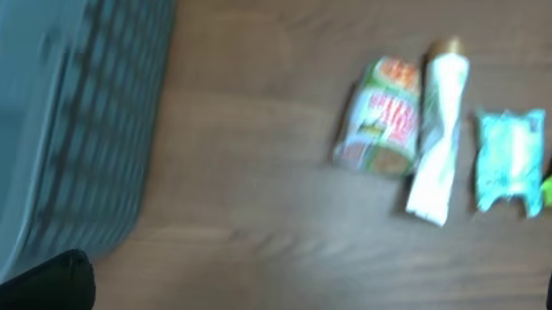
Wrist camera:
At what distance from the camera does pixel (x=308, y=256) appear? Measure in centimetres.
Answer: 49.5
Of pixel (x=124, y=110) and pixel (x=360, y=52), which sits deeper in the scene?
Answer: pixel (x=360, y=52)
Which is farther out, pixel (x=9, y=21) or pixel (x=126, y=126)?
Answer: pixel (x=9, y=21)
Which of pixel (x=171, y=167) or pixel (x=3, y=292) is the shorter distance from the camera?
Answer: pixel (x=3, y=292)
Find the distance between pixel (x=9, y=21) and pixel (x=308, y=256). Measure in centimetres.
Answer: 46.4
